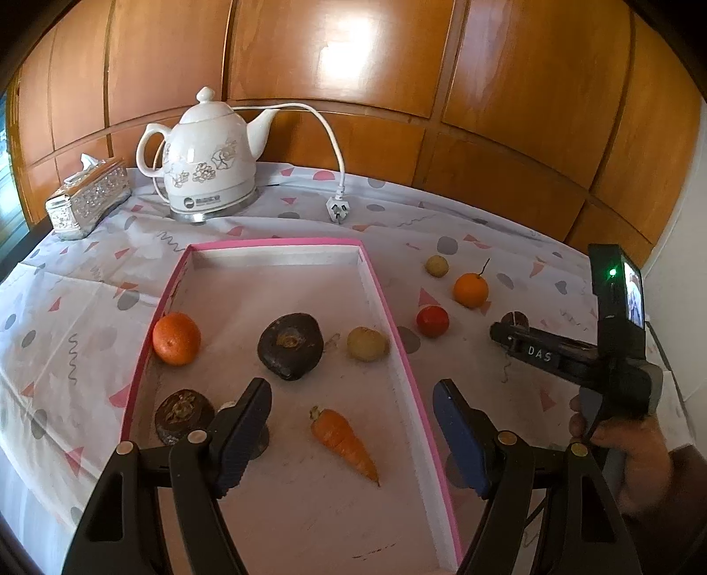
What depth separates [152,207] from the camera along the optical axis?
35.2cm

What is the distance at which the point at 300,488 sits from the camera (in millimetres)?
134

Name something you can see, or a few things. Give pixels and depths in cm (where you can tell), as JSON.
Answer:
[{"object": "silver tissue box", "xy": [89, 199]}, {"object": "dark lumpy fruit", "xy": [290, 345], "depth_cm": 17.8}, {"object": "white kettle", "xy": [203, 159], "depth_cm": 27.9}, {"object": "carrot", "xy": [345, 442], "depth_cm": 14.7}, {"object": "yellowish fruit", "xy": [366, 344], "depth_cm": 19.5}, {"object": "pink-rimmed tray", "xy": [389, 327], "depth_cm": 20.3}]

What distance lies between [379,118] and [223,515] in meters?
0.530

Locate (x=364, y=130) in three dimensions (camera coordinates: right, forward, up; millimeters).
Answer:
(23, 393, 305)

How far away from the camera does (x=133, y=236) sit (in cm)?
29.2

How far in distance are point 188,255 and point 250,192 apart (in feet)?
0.618

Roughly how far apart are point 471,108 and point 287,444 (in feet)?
1.711

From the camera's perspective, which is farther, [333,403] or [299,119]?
[299,119]

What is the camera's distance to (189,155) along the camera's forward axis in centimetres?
26.9

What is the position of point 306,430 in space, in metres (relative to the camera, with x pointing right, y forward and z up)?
(-0.029, 0.163, -0.079)

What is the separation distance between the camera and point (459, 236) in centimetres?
39.9

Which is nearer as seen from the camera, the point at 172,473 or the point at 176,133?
the point at 172,473

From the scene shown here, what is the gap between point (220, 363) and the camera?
0.186m

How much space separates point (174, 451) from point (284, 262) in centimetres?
23.3

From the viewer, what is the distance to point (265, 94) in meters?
0.350

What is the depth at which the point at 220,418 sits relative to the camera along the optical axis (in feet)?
0.264

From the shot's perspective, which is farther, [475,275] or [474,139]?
[474,139]
